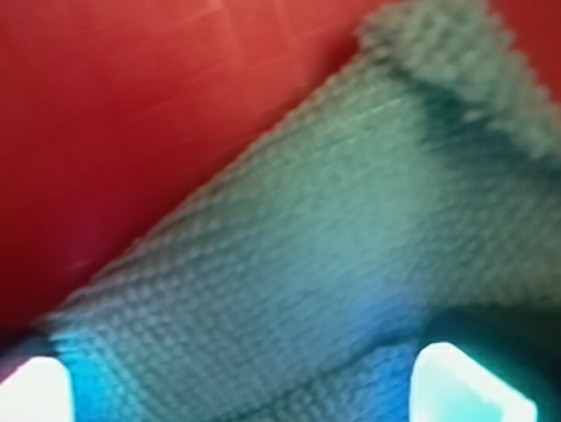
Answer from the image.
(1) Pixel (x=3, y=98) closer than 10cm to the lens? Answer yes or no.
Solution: yes
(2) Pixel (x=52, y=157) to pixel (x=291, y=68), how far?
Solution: around 4.0cm
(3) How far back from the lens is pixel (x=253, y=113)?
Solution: around 7.0cm
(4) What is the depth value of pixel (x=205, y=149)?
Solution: around 7.0cm
